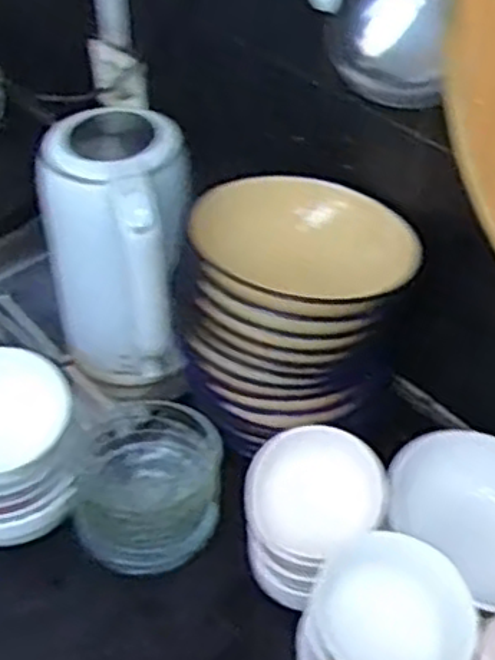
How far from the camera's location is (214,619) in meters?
0.773

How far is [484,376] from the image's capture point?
2.617 ft

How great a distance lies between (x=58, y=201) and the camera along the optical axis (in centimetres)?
84.0

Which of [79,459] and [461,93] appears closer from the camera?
[461,93]

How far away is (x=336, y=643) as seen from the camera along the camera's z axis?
644 millimetres

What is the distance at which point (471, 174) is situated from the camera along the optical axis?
43.9 cm

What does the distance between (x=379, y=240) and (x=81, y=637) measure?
0.452 meters

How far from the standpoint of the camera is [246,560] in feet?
2.519

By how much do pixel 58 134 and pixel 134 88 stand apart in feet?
0.746

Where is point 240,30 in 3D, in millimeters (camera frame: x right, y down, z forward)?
(-7, -275, 784)

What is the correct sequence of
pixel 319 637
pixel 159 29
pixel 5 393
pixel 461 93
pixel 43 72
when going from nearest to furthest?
pixel 461 93 < pixel 319 637 < pixel 5 393 < pixel 159 29 < pixel 43 72

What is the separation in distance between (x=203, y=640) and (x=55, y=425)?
23.3 centimetres

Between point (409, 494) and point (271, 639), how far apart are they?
0.583ft

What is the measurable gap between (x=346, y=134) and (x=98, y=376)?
38.1cm

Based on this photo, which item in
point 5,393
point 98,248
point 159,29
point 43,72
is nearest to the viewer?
point 5,393

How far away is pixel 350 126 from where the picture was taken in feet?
2.620

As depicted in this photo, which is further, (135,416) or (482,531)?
(135,416)

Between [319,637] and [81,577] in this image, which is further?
[81,577]

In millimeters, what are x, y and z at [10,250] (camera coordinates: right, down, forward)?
(-295, -99, 1066)

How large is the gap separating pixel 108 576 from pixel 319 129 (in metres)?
0.463

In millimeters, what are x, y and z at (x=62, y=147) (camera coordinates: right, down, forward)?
(-177, -175, 816)

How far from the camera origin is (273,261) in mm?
713

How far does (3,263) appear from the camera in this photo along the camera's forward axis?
1.062 metres
